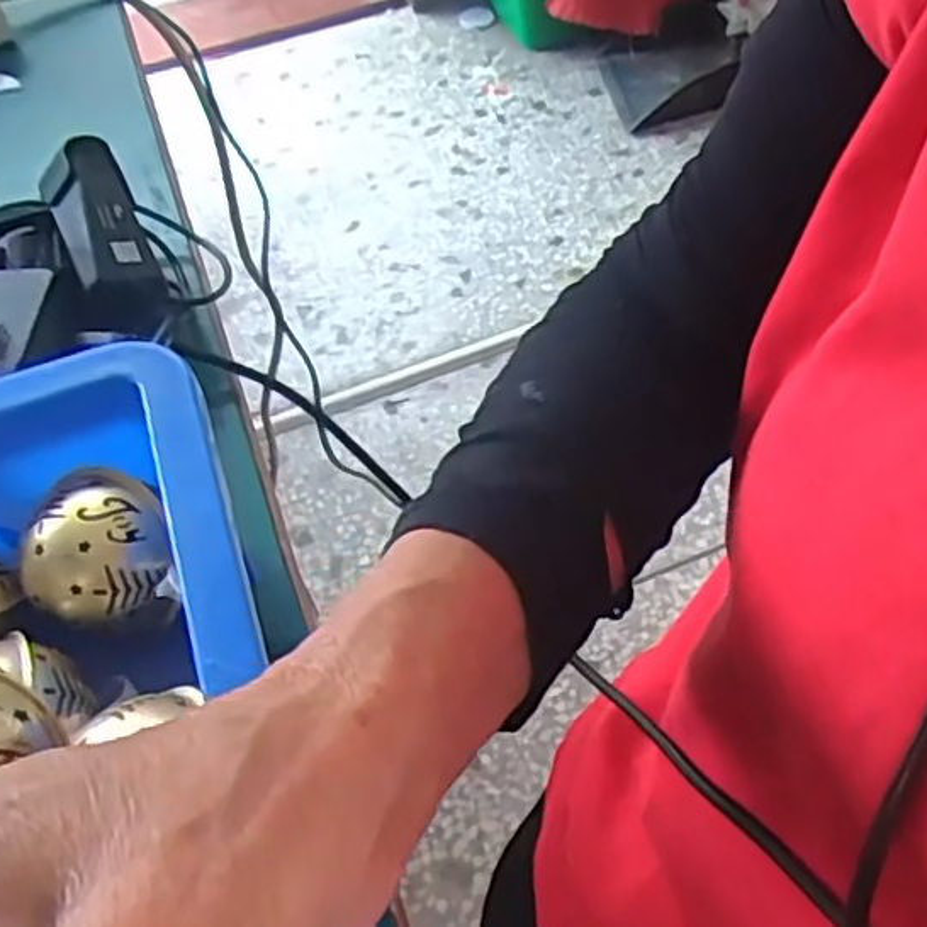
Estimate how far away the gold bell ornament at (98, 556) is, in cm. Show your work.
Opposite edges: (19, 555), (173, 555)
Actual size ≈ 5.2 cm
Size in pixels = 173 - 19 = 154 px
Focal length ≈ 950 px
Distance from the camera = focal length * actual size / size in pixels = 950 * 5.2 / 154 = 32.1 cm
